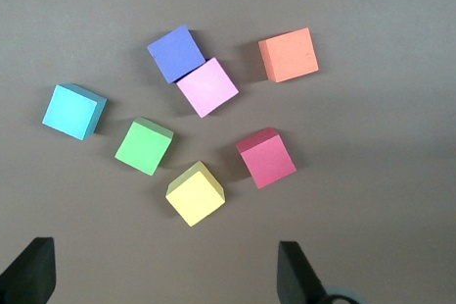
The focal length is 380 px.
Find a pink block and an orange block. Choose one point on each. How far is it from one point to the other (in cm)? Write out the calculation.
Pink block: pixel (262, 151), depth ≈ 53.6 cm
Orange block: pixel (289, 54), depth ≈ 51.6 cm
Offset across the image ≈ 13.7 cm
Depth offset = 53.6 - 51.6 = 2.0 cm
Distance = √(offset across the image² + depth offset²) = √(13.7² + 2.0²) = 13.8 cm
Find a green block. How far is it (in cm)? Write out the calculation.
Position in the image: (145, 144)
Edges: (127, 136), (163, 154)
Span in the image = √((163 - 127)² + (154 - 136)²) = 40 px
Physical span ≈ 5.8 cm
Depth = focal length × physical span / span in the image = 380 × 5.8 / 40 = 55.1 cm
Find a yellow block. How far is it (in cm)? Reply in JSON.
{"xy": [195, 193], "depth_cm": 54.5}
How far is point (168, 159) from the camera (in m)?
0.599
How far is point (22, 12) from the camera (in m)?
0.566
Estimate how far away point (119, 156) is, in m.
0.537
